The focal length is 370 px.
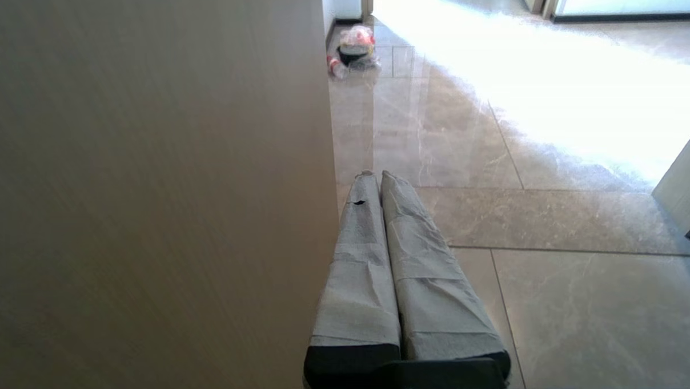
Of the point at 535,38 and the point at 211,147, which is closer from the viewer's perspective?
the point at 211,147

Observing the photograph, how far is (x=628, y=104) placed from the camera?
60.55 inches

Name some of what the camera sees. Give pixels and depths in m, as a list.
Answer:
- brown panel (152, 192): 0.164 m

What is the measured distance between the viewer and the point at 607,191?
1.14 metres

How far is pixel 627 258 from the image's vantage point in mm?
949

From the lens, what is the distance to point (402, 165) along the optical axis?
128.2 cm

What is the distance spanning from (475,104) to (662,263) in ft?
2.93

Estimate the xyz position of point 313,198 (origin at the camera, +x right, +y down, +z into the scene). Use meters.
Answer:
(-0.051, 0.007, 0.603)

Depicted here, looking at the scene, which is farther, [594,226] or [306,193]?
[594,226]

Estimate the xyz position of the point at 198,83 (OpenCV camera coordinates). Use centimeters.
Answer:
(-8.0, -6.0, 20.4)

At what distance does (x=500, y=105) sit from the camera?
5.142 feet

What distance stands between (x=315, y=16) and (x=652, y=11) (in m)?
2.61

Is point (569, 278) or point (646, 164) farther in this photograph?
point (646, 164)

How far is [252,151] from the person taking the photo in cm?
29.7

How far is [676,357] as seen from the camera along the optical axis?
0.76 m

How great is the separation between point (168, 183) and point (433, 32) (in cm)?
237.3

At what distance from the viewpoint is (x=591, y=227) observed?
1031mm

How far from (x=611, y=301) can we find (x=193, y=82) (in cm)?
101.4
